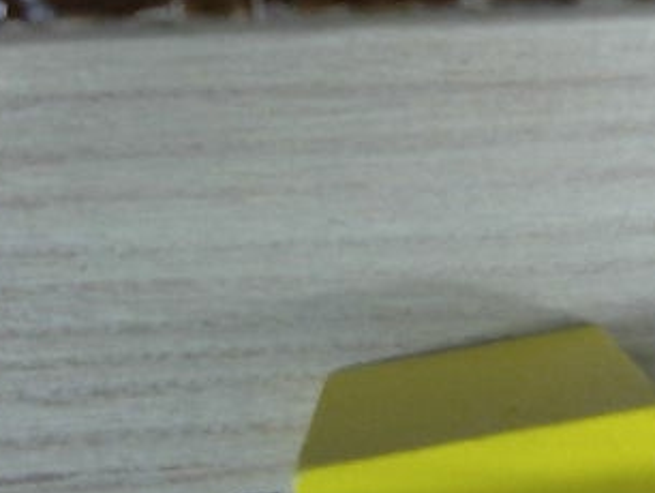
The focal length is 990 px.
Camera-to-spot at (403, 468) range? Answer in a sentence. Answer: The spot at (403, 468) appears at a camera distance of 12.5 cm.
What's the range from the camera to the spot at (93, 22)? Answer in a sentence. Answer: From where the picture was taken, the spot at (93, 22) is about 8.6 cm away.
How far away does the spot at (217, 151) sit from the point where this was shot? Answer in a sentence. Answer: The distance between the lens and the spot at (217, 151) is 17.4 cm.
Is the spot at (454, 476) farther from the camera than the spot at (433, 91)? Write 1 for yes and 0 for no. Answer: 0
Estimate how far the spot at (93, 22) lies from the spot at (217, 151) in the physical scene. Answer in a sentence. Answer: Between the spot at (217, 151) and the spot at (93, 22), the distance is 8.8 cm.
